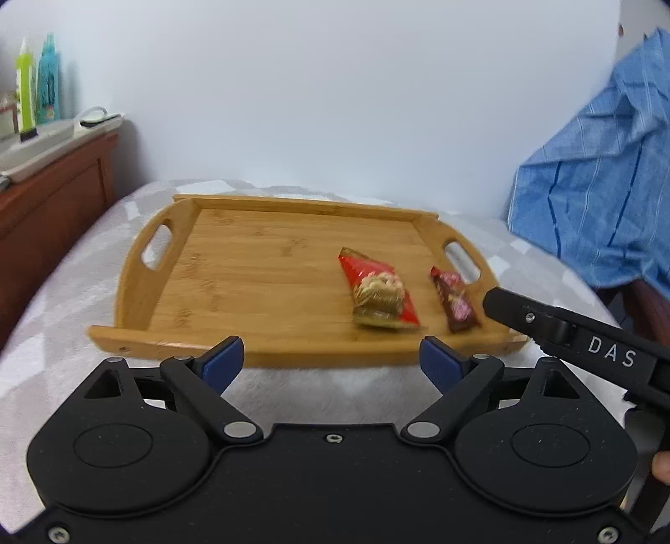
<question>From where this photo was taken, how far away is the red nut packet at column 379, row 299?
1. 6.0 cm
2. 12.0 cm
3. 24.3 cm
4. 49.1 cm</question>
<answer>3</answer>
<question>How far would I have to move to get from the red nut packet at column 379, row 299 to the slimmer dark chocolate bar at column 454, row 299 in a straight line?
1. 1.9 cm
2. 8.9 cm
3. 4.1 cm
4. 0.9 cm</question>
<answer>2</answer>
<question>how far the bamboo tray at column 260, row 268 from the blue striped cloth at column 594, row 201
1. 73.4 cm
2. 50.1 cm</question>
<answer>1</answer>
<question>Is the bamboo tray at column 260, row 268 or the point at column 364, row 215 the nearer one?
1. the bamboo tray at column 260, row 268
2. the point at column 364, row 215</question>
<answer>1</answer>
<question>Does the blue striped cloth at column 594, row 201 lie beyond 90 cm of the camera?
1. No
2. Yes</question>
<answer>1</answer>
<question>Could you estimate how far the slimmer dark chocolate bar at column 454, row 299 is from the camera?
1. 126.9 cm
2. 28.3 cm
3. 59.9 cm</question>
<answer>2</answer>
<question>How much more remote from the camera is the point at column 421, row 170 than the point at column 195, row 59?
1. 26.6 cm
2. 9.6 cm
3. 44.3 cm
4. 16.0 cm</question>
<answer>4</answer>
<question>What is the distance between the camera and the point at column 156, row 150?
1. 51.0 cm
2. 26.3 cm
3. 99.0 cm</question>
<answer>1</answer>
